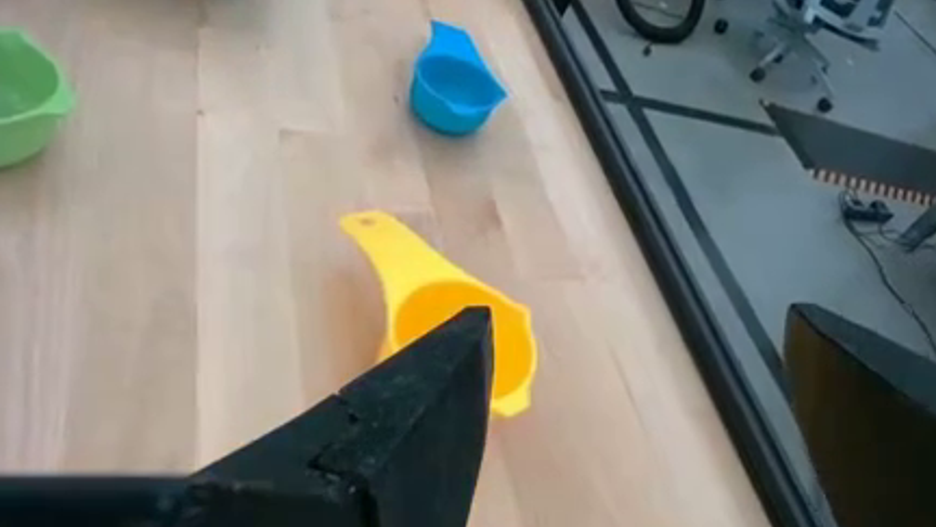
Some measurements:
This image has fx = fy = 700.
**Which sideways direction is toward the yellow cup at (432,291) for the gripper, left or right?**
Left.

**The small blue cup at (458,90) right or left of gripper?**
Left.

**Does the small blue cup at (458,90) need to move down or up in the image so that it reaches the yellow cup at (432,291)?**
Down.

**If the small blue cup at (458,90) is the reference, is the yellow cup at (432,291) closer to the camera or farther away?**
Closer.

